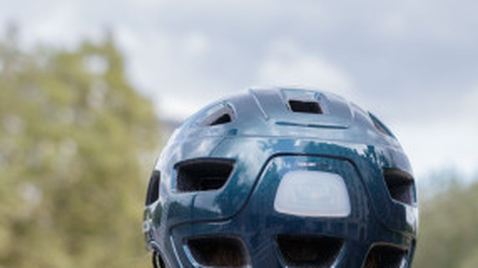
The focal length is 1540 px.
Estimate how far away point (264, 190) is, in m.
1.192
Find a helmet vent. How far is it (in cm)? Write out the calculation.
Location: (308, 252)
Opposite edges: (278, 250), (340, 252)
Span in the image = √((340 - 278)² + (252 - 250)²) = 62 px
True span ≈ 4.9 cm
Distance = focal length × true span / span in the image = 1540 × 4.9 / 62 = 121.7 cm
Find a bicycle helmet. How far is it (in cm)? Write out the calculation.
Location: (284, 213)
Opposite edges: (147, 190), (415, 240)
Span in the image = √((415 - 147)² + (240 - 190)²) = 273 px
True span ≈ 21.4 cm
Distance = focal length × true span / span in the image = 1540 × 21.4 / 273 = 120.7 cm
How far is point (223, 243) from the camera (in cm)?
122.5
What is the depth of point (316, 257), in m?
1.223
